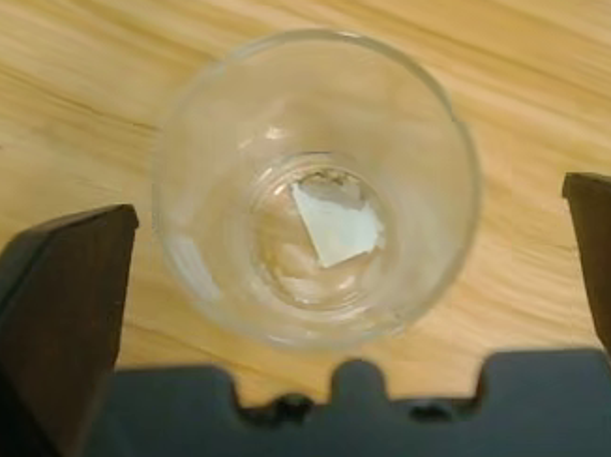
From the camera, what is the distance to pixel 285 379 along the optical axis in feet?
0.654

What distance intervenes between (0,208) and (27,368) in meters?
0.152

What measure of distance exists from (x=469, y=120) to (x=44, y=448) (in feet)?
0.582

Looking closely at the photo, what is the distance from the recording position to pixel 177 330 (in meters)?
0.204

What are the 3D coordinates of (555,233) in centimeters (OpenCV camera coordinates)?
(9.4, 0.2, 20.3)

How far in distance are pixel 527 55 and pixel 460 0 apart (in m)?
0.034

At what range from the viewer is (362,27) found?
21.7 centimetres

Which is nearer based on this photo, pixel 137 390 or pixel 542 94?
pixel 137 390

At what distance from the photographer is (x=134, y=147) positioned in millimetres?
215

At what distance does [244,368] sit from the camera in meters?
0.201

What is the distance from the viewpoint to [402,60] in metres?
0.211

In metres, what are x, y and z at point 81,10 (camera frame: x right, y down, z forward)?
(-0.086, -0.084, 0.223)

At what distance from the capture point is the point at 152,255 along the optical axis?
0.685ft

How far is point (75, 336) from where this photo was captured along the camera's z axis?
0.317 ft

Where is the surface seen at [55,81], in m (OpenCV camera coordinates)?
(-0.094, -0.055, 0.220)

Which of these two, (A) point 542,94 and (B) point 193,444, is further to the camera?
(A) point 542,94

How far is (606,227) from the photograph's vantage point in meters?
0.102

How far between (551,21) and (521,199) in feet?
0.237

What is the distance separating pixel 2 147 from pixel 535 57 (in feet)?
0.672

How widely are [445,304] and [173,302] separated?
0.326ft
